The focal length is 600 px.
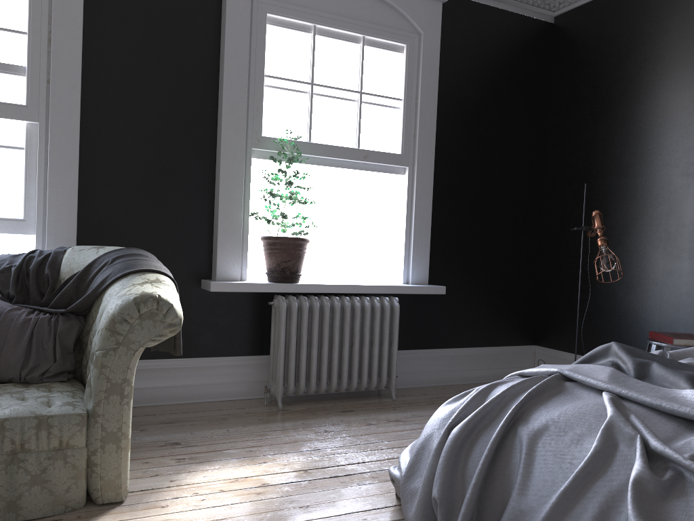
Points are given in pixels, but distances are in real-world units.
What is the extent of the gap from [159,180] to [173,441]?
6.04 feet

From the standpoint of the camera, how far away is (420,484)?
7.84ft

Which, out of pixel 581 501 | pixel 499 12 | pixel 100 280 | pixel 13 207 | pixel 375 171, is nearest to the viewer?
pixel 581 501

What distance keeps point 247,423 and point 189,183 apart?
1767mm

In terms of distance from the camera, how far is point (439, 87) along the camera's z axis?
5287 millimetres

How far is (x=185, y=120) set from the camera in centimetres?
435

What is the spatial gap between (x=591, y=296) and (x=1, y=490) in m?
4.65

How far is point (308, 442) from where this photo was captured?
3649mm

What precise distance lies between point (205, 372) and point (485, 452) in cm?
277

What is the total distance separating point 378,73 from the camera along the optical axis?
194 inches

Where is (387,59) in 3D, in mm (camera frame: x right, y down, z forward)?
(332, -1754, 4950)

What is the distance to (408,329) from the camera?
5.28 metres

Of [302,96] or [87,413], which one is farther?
[302,96]

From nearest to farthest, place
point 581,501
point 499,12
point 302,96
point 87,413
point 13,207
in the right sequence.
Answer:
point 581,501
point 87,413
point 13,207
point 302,96
point 499,12

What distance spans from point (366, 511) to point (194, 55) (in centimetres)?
333

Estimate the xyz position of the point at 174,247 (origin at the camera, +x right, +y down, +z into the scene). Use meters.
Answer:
(-1.25, -0.18, 4.36)

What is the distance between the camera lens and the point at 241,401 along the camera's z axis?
4.55 metres

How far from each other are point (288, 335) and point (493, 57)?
320 centimetres

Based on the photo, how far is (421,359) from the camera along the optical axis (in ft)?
17.5

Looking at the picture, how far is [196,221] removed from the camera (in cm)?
442

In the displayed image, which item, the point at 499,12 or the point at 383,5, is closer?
the point at 383,5

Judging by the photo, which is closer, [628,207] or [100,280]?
[100,280]

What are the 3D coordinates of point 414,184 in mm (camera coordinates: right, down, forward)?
(571, -741, 5087)
